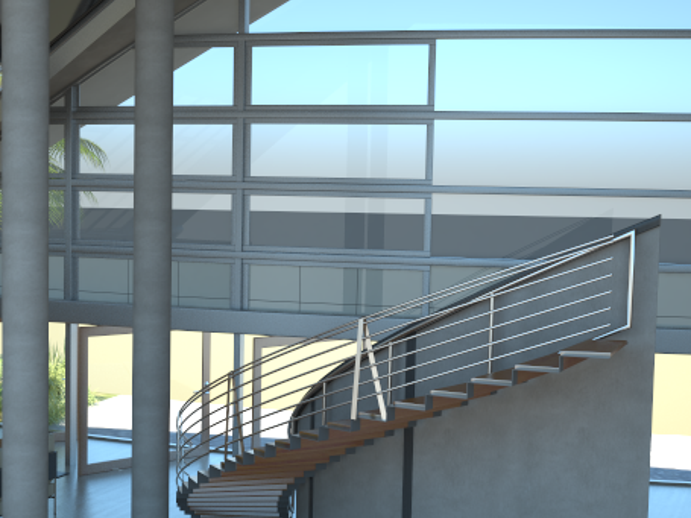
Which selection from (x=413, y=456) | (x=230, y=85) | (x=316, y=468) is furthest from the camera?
(x=230, y=85)

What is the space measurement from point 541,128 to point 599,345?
6458 millimetres

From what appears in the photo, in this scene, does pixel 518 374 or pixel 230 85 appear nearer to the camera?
pixel 518 374

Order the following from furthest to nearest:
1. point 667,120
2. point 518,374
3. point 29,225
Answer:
point 667,120 → point 29,225 → point 518,374

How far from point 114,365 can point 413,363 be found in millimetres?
7198

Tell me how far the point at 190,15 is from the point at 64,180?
2.83m

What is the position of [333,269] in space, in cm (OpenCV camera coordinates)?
(-15, 14, 1690)

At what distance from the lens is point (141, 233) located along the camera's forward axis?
1326 cm

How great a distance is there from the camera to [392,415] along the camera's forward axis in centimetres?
1048

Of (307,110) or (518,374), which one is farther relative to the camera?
(307,110)

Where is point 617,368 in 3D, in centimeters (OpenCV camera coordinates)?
(219, 88, 1084)

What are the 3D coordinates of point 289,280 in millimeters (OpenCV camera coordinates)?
(-714, 273, 17092)

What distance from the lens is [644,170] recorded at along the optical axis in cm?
1605

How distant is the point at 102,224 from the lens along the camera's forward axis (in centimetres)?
1802

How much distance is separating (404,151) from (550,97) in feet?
6.13

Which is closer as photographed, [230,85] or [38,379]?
[38,379]

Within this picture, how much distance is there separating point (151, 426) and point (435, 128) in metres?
5.47

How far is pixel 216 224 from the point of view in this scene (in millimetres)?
17384

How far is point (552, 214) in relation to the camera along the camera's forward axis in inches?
641

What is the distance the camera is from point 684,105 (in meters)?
16.0

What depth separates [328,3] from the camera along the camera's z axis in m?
16.8

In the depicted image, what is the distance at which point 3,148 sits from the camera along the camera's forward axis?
1109 centimetres

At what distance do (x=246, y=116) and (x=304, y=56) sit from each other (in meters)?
1.05
